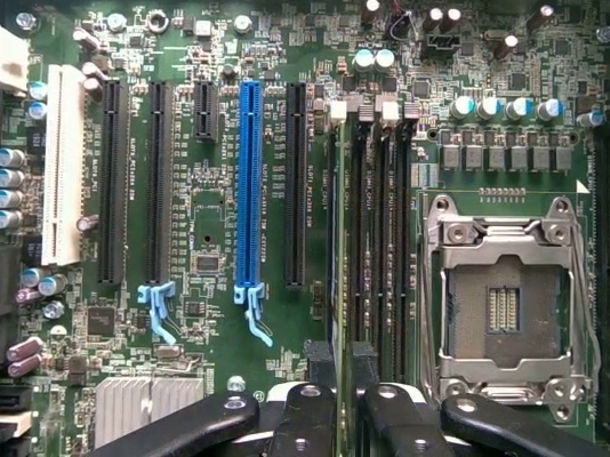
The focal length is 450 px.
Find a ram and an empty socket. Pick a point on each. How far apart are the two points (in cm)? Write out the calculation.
Ram: pixel (340, 251), depth ~ 18.0 cm
Empty socket: pixel (510, 310), depth ~ 20.6 cm
Difference in the image plane ~ 8.5 cm
Depth difference = 20.6 - 18.0 = 2.6 cm
Total distance = sqrt(difference in the image plane**2 + depth difference**2) = sqrt(8.5**2 + 2.6**2) = 8.9 cm
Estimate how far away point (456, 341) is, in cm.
20.3
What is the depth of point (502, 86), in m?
0.211
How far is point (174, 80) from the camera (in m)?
0.208
